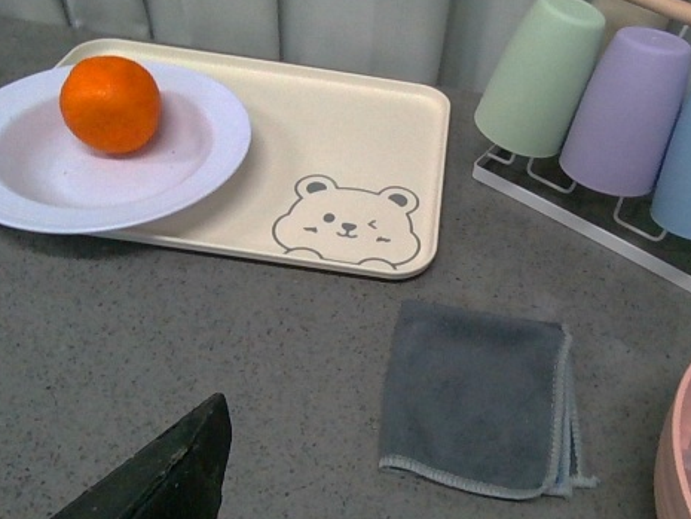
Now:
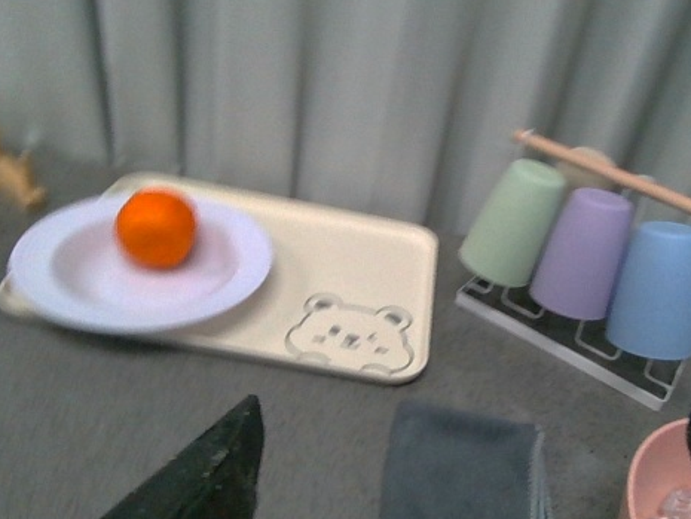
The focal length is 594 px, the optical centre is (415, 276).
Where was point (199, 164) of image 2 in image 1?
[168, 23]
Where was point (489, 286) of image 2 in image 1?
[511, 156]
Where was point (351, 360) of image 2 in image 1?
[348, 253]
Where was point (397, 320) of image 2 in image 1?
[402, 203]
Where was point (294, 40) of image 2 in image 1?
out of view
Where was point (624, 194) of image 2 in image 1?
[682, 33]
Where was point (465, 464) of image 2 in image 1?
[479, 374]
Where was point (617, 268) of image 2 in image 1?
[668, 131]
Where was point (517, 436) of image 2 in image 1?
[541, 340]
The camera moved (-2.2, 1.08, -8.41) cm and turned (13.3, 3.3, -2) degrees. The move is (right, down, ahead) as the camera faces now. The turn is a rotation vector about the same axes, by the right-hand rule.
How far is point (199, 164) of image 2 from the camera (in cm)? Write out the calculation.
Same point in image 1: (168, 23)
Lens distortion: small
With the camera's turn undone = (168, 23) rotated by (-13.3, -3.3, 2) degrees = (152, 161)
Shift in x = 152 - 199 = -47 px
Pixels from centre = 152 - 415 = -263 px
Depth = (focal length × move right - pixels from centre × move ahead) / shift = (594 × (-2.2) - (-263) × (-8.41)) / (-47) = (-1306.8 - 2211.83) / (-47) = -3518.63 / (-47) = 74.9 cm
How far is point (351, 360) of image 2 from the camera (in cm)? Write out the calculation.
Same point in image 1: (348, 253)
Lens distortion: small
With the camera's turn undone = (348, 253) rotated by (-13.3, -3.3, 2) degrees = (310, 390)
Shift in x = 310 - 351 = -41 px
Pixels from centre = 310 - 415 = -105 px
Depth = (focal length × move right - pixels from centre × move ahead) / shift = (594 × (-2.2) - (-105) × (-8.41)) / (-41) = (-1306.8 - 883.05) / (-41) = -2189.85 / (-41) = 53.4 cm
